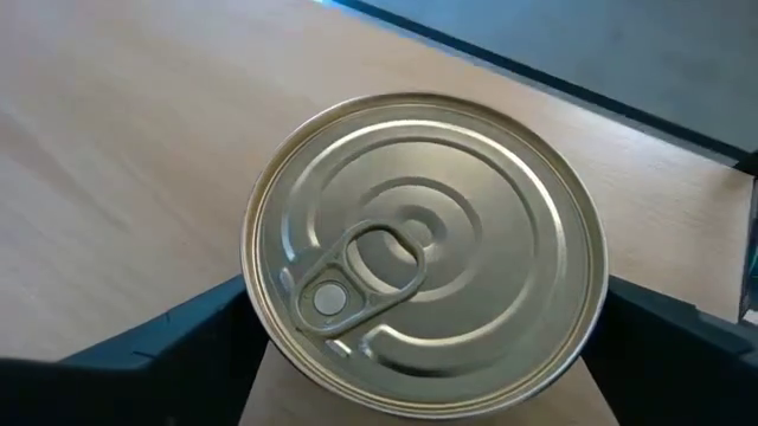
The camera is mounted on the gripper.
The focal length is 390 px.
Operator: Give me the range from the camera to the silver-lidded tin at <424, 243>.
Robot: 91 millimeters
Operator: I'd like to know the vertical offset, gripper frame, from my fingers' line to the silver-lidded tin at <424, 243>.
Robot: 17 millimeters up
